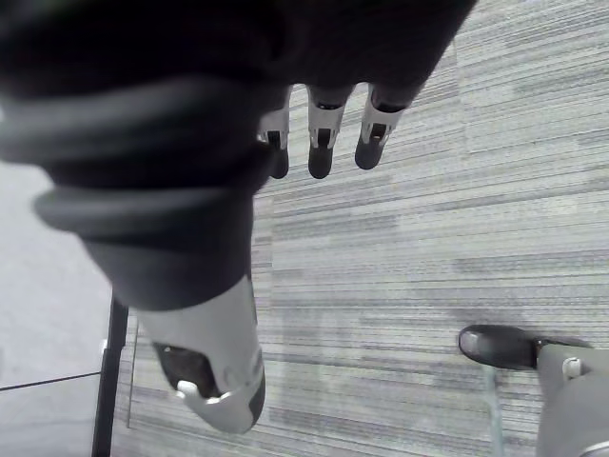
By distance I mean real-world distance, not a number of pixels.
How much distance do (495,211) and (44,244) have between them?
43.31 inches

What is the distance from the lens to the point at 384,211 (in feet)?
2.118

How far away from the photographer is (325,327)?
65.7 cm

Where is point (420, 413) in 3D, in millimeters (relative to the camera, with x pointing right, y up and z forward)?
(233, -327, 539)

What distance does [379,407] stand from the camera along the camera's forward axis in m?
0.573

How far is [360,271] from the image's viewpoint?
0.646 meters

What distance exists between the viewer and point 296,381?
0.664 m

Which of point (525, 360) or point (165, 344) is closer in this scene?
point (165, 344)

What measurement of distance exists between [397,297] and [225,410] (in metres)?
0.585

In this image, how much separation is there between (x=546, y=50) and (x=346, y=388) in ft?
2.640

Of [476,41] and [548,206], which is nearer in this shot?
[548,206]

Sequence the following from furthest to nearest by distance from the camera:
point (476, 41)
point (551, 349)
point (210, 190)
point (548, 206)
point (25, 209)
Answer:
point (25, 209), point (476, 41), point (548, 206), point (551, 349), point (210, 190)

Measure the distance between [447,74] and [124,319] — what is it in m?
1.150

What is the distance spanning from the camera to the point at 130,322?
94.7cm

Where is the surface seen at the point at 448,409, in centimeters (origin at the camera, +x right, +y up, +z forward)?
(27.8, -30.9, 52.1)

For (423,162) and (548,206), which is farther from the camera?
(423,162)

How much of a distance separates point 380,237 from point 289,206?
0.256 metres

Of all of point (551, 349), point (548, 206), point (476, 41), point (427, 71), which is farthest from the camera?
point (476, 41)

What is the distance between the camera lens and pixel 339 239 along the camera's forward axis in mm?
683

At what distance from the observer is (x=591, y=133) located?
0.514 metres

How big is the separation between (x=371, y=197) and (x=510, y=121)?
305 millimetres

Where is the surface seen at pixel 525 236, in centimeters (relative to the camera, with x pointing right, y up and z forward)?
(42.3, 0.6, 52.7)

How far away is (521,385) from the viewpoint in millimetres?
486
